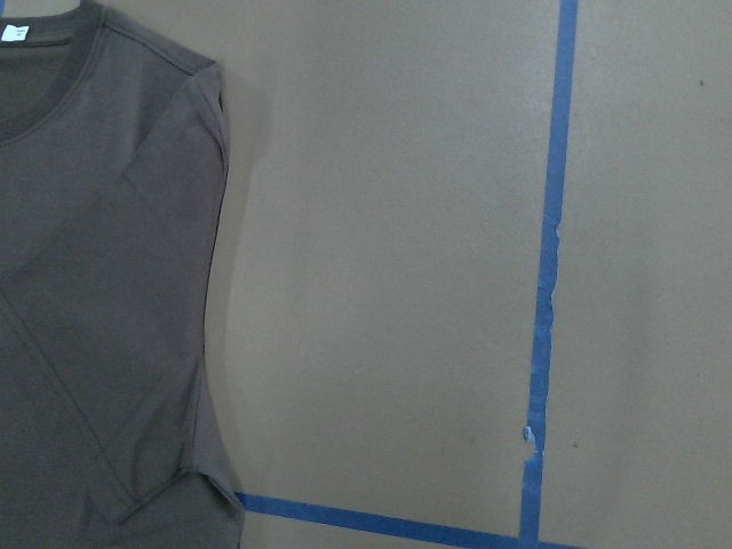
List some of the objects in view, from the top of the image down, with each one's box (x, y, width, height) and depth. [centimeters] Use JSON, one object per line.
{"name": "dark gray t-shirt", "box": [0, 0, 244, 549], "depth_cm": 35.5}
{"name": "blue tape", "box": [518, 0, 61, 549], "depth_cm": 31.2}
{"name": "blue tape", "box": [237, 493, 339, 56], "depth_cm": 29.8}

